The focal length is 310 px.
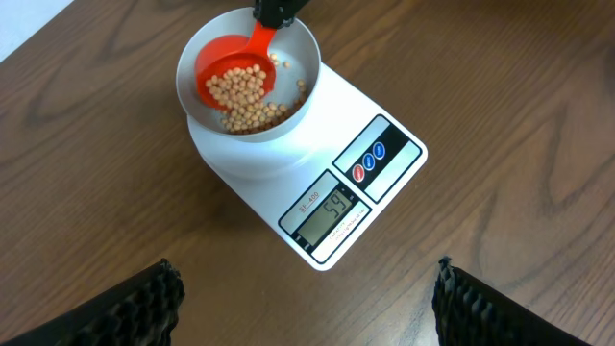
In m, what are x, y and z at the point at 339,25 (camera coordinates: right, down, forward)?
(0.033, -0.167, 0.352)

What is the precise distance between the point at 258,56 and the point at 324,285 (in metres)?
0.20

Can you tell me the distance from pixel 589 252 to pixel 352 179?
0.703 feet

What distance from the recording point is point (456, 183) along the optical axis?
0.29 meters

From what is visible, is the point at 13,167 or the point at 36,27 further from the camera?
the point at 36,27

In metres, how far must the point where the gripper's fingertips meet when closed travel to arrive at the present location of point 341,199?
0.19

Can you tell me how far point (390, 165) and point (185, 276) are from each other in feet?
0.72

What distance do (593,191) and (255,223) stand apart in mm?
313

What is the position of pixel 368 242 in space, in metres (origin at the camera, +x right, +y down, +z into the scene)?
(0.053, 0.064, 0.288)

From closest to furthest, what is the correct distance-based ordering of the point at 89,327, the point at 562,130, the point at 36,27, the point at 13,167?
the point at 89,327 < the point at 562,130 < the point at 13,167 < the point at 36,27

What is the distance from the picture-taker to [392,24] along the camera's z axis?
0.35 m

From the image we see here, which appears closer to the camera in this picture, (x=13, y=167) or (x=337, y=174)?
(x=337, y=174)

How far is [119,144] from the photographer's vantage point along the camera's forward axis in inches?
13.31

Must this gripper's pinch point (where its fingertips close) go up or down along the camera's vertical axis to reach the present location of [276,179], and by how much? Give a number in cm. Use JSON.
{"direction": "up", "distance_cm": 2.8}

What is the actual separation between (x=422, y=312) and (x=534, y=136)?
0.653ft

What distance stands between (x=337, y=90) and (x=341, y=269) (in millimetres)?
170

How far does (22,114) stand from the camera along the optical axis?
0.36 meters

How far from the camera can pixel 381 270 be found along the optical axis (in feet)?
0.92

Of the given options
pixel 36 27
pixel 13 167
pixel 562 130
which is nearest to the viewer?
pixel 562 130

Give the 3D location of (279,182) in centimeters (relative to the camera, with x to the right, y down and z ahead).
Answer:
(-2.9, 0.8, 28.7)

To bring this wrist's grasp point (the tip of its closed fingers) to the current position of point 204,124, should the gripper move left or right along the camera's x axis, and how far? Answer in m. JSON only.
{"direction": "left", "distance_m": 0.085}

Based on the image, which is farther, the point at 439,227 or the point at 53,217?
the point at 53,217

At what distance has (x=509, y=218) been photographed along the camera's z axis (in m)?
0.28

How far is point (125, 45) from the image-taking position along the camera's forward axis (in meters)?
0.37

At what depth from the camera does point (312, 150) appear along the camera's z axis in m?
0.29

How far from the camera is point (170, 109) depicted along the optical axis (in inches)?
13.53

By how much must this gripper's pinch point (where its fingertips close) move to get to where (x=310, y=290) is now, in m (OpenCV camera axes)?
(0.001, 0.073, 0.186)
